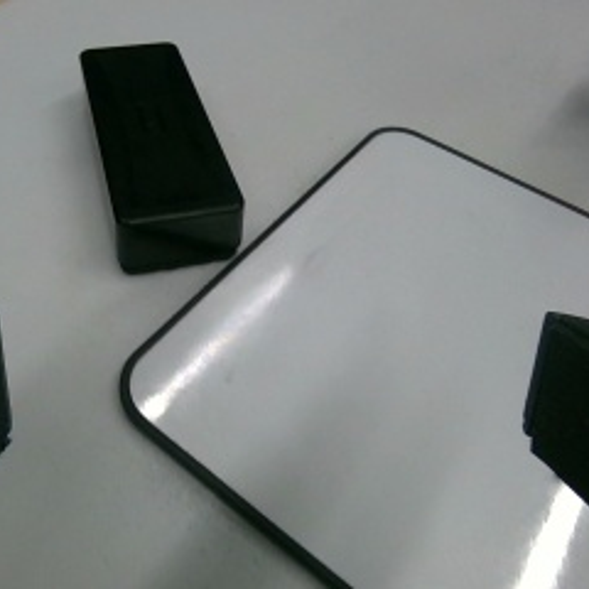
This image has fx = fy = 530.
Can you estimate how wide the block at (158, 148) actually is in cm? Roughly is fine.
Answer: roughly 5 centimeters
